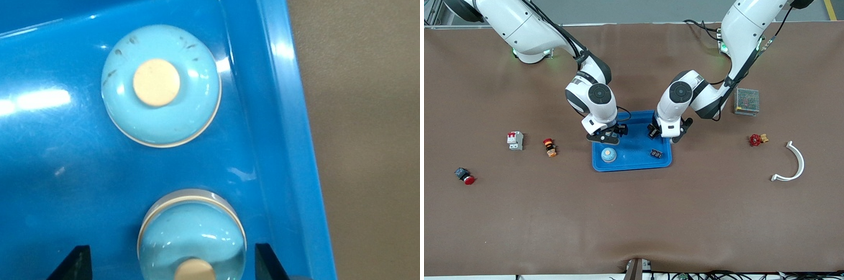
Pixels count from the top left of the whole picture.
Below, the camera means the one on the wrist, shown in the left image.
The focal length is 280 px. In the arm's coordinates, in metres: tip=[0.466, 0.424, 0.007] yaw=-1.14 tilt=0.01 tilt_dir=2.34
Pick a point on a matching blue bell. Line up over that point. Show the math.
Matching blue bell: at (161, 85)
Going straight down, the gripper lands at: (173, 249)
Gap right in the image ≈ -0.001 m
Gap up in the image ≈ 0.092 m
Image right, in the arm's axes = (cos(yaw), sin(yaw)) = (cos(-1.14), sin(-1.14)) = (0.418, -0.909)
Image up, in the arm's axes = (-sin(yaw), cos(yaw)) = (0.909, 0.418)
Move = gap right × image right + gap up × image up = -0.001 × (0.418, -0.909) + 0.092 × (0.909, 0.418) = (0.083, 0.039) m
Goal = tip + move = (0.466, 0.424) + (0.083, 0.039) = (0.549, 0.463) m
Distance to move = √(0.083² + 0.039²) = 0.092 m
Lined up before the move (within 0.02 m)? 0.092 ≥ 0.02, so no
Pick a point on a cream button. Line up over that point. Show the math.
Cream button: at (195, 279)
Going straight down, the gripper lands at: (173, 249)
Gap right in the image ≈ 0.013 m
Gap up in the image ≈ 0.000 m
Image right, in the arm's axes = (cos(yaw), sin(yaw)) = (cos(-1.14), sin(-1.14)) = (0.418, -0.909)
Image up, in the arm's axes = (-sin(yaw), cos(yaw)) = (0.909, 0.418)
Move = gap right × image right + gap up × image up = 0.013 × (0.418, -0.909) + 0.000 × (0.909, 0.418) = (0.005, -0.012) m
Goal = tip + move = (0.466, 0.424) + (0.005, -0.012) = (0.471, 0.412) m
Distance to move = √(0.005² + (-0.012)²) = 0.013 m
Lined up before the move (within 0.02 m)? 0.013 < 0.02, so yes
